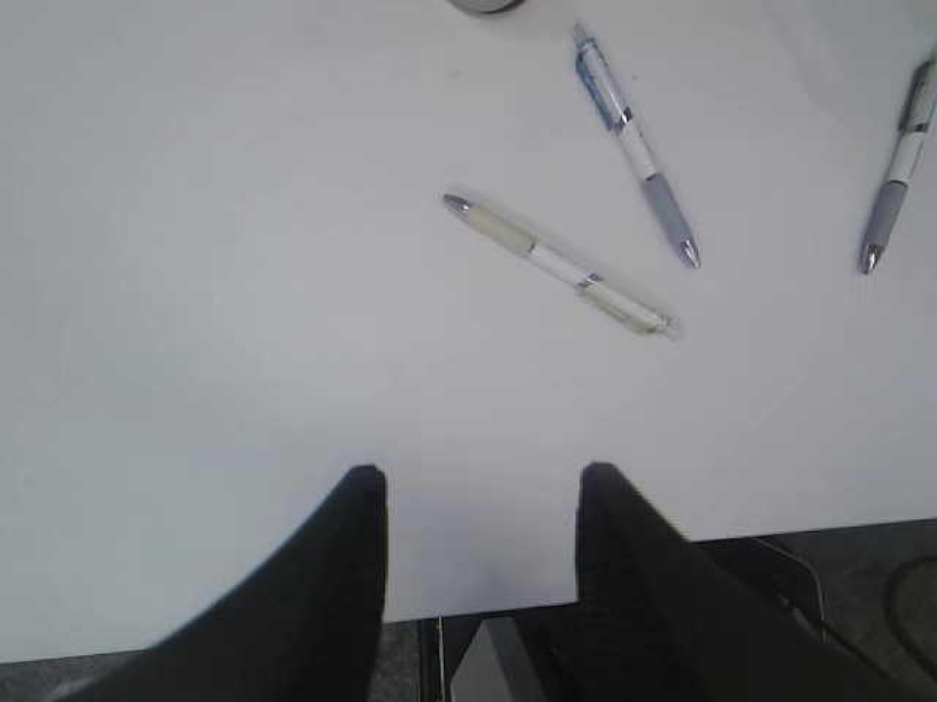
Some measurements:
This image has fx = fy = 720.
Is the blue-grey pen seen at column 593, row 69 positioned to the left or right of the gripper in this frame? Format: JSON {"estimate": "right"}
How far forward until the jaws are level with the blue-grey pen seen at column 593, row 69 (millimetres)? Format: JSON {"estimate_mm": 314}
Find how much the blue-grey pen seen at column 593, row 69 is above or below the end effector axis, per the wrist camera. Answer in millimetres. Format: JSON Use signs: + is down. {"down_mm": -63}
